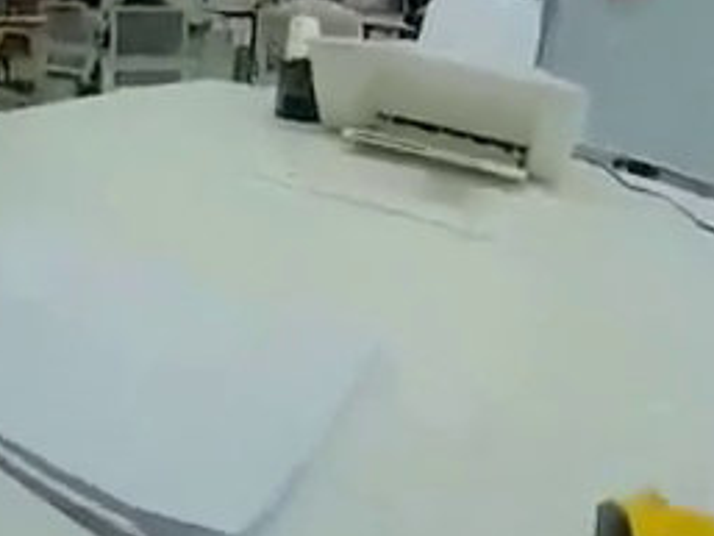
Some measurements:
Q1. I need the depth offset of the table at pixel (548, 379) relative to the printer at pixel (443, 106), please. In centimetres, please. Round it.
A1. about -49 centimeters

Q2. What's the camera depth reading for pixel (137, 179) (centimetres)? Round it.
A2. about 56 centimeters

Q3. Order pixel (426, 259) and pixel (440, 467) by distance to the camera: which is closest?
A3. pixel (440, 467)

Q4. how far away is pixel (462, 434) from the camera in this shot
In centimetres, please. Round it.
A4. about 29 centimeters

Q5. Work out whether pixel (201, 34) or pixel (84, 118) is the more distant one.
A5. pixel (201, 34)

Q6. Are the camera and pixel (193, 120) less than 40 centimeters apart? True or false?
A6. false

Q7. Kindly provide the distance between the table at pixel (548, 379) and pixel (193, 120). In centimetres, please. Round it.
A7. about 69 centimeters

